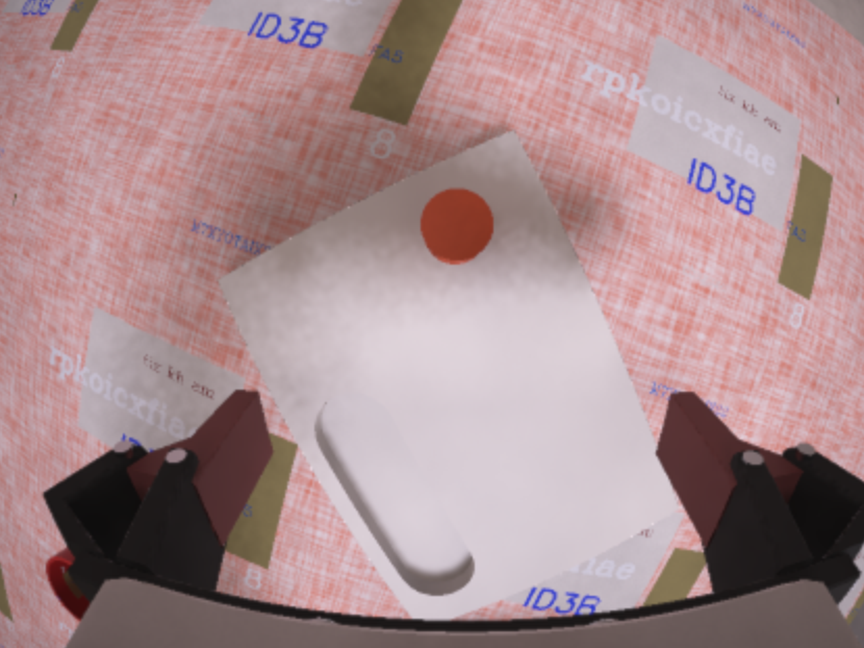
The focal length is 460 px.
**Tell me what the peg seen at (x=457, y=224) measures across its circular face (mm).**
25

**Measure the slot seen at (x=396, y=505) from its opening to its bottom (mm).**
12

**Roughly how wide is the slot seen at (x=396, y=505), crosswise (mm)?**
36

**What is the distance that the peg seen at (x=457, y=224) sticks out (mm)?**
29

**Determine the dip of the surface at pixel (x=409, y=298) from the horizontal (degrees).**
0

